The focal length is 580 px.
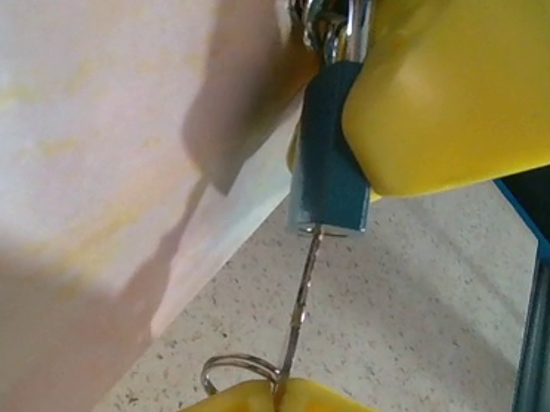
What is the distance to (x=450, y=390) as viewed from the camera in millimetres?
341

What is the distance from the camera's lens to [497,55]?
2.99 inches

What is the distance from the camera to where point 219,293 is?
25.4cm

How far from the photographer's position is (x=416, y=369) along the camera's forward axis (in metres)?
0.328

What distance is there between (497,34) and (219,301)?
195 millimetres

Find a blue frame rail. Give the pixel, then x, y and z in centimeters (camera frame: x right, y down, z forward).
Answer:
(535, 338), at (21.8, 11.1, 48.0)

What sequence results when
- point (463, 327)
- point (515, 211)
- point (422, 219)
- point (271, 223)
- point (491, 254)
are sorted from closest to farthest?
point (271, 223) → point (463, 327) → point (422, 219) → point (491, 254) → point (515, 211)

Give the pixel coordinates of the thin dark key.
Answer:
(302, 294)

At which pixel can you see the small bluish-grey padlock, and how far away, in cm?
(321, 166), 8.8 cm

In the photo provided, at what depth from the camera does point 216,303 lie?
0.818 ft

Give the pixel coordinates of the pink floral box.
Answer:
[19,71]

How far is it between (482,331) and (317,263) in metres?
0.169

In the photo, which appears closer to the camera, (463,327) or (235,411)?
(235,411)

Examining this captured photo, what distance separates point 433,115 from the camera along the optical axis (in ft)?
0.266

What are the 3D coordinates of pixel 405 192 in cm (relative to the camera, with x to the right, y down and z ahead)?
(2.0, -0.2, 8.8)

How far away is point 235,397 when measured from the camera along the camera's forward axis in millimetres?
84

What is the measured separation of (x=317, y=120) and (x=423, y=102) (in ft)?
0.056

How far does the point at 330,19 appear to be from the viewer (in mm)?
95

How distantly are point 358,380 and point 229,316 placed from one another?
8.1 cm

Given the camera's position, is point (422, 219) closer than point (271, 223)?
No

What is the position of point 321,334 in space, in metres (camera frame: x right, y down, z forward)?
(0.023, 0.064, 0.286)
